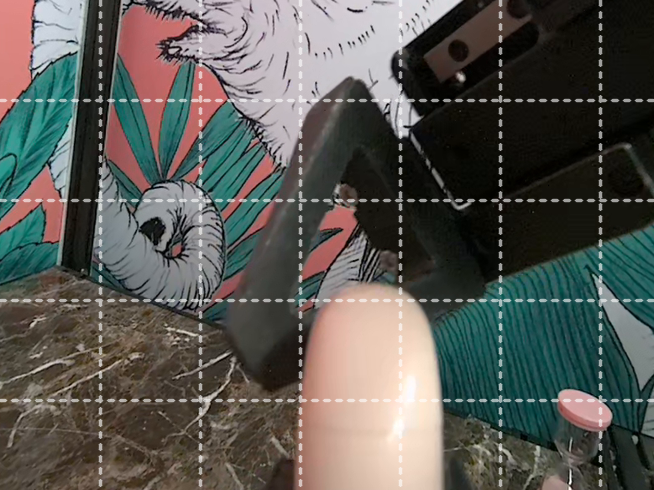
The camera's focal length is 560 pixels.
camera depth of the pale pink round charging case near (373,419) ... 3.0 inches.
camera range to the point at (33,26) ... 27.7 inches.
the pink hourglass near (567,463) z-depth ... 19.7 inches.
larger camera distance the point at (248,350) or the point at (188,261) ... The point at (188,261).
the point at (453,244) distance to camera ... 6.0 inches.
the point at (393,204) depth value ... 5.7 inches.
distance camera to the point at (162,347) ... 26.0 inches.
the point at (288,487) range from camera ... 3.5 inches.
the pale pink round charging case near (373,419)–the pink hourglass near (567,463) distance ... 19.5 inches.
